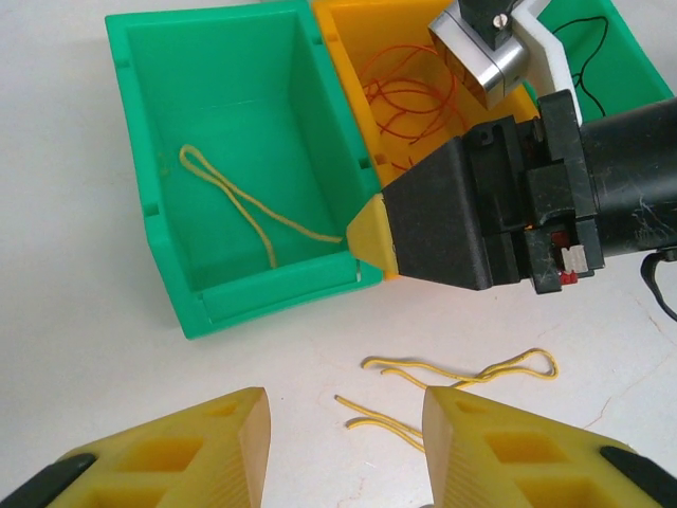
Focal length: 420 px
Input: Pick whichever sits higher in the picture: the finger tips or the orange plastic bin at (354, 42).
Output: The orange plastic bin at (354, 42).
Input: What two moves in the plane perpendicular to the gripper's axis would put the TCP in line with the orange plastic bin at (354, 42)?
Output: 8 millimetres to the right; 79 millimetres up.
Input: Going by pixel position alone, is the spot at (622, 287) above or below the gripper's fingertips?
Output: Above.
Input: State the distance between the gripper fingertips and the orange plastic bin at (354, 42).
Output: ~272 millimetres.
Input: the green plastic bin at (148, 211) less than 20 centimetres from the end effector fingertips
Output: Yes.
